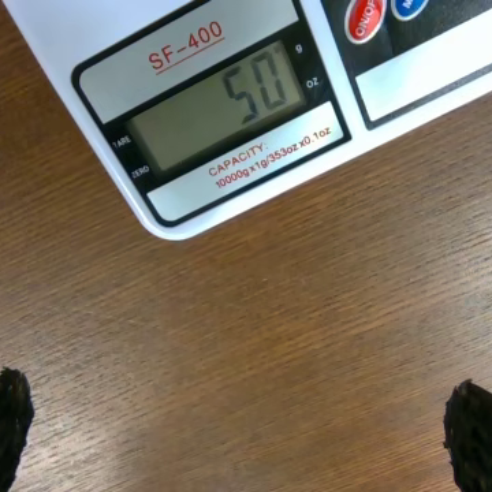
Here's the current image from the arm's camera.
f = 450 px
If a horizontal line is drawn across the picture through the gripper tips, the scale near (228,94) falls above it.
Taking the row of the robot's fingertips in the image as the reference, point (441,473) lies below it.
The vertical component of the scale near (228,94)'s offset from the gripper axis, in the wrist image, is 55 mm up.
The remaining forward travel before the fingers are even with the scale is 69 mm.
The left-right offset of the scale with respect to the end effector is 5 mm left.
